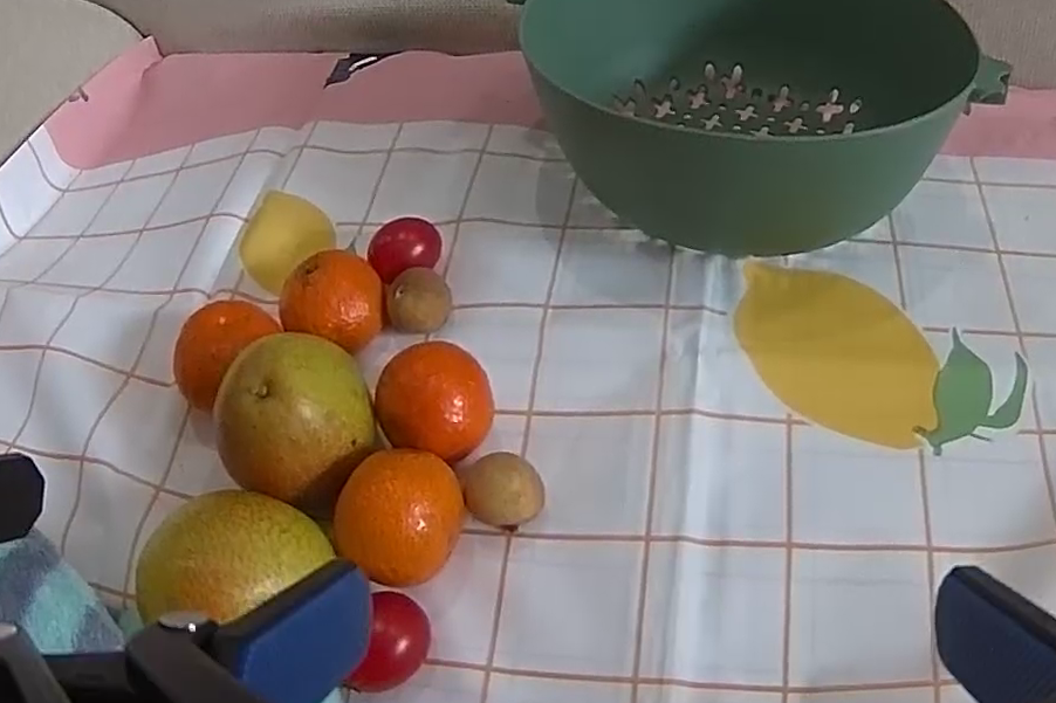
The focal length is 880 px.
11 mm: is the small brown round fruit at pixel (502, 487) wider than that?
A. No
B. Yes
B.
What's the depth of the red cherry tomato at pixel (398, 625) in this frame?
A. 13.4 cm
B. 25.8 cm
B.
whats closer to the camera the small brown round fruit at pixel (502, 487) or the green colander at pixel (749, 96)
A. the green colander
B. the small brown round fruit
B.
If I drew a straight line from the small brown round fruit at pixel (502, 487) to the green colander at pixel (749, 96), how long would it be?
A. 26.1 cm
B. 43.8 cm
A.
